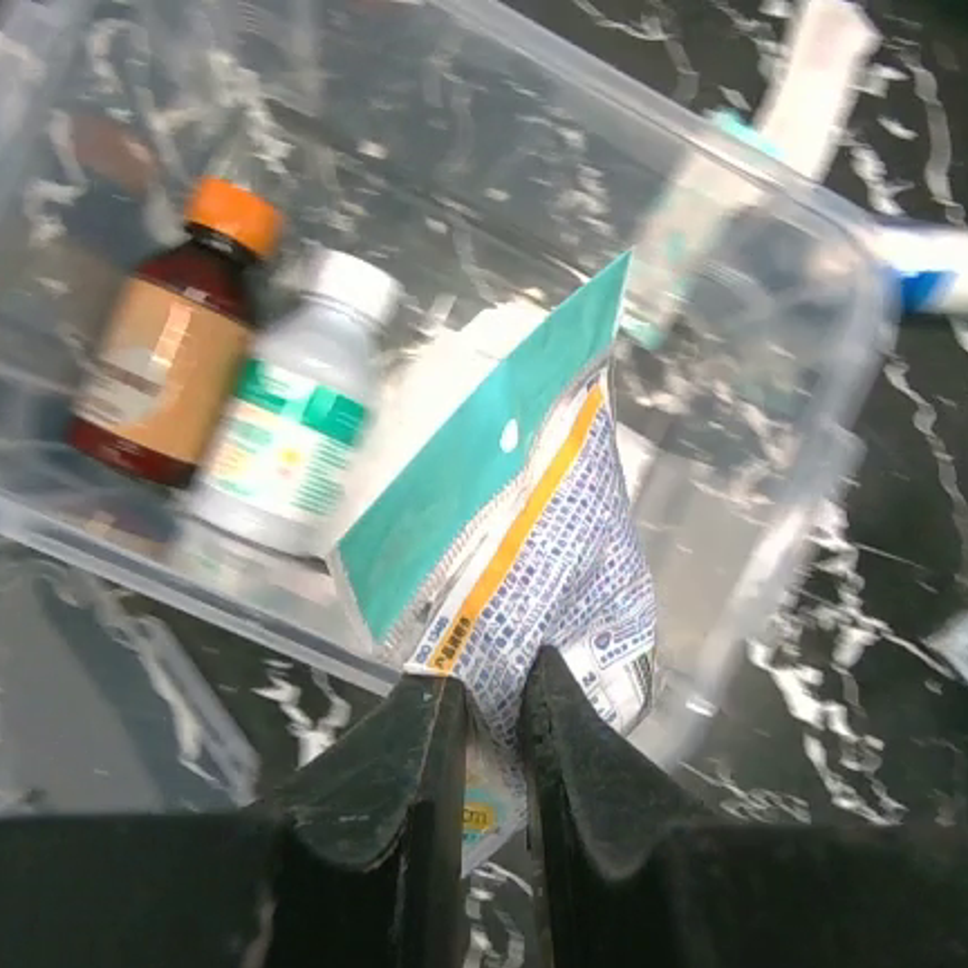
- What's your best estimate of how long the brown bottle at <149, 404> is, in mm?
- It's about 99 mm long.
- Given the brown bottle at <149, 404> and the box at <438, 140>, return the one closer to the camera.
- The nearer one is the brown bottle.
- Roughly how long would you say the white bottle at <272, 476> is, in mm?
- I'd guess 99 mm.
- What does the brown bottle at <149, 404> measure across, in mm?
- Looks like 40 mm.
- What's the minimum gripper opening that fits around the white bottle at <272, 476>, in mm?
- About 44 mm.
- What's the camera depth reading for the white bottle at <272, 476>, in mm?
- Its depth is about 281 mm.
